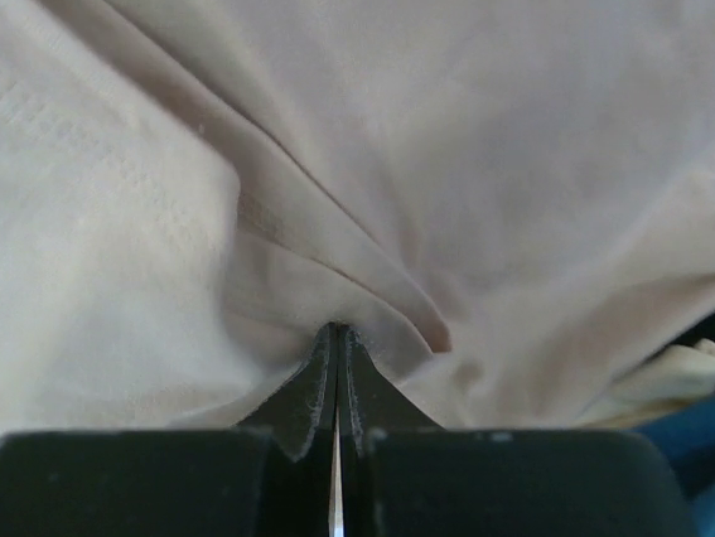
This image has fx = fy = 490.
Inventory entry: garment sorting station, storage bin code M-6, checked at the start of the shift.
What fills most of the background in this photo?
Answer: Loosely folded, pale fabric fills most of the view.
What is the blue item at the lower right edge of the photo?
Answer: A piece of blue fabric
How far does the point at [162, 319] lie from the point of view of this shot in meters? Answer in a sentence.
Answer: The depth is 0.124 m.
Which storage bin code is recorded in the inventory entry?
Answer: The recorded storage bin code is M-6.
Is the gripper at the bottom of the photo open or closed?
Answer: Closed or nearly closed
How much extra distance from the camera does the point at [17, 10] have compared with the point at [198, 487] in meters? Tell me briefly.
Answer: 0.058 m behind.
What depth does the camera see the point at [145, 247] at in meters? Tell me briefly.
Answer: About 0.114 m from the camera.
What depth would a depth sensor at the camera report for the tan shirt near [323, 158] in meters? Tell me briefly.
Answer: About 0.120 m.
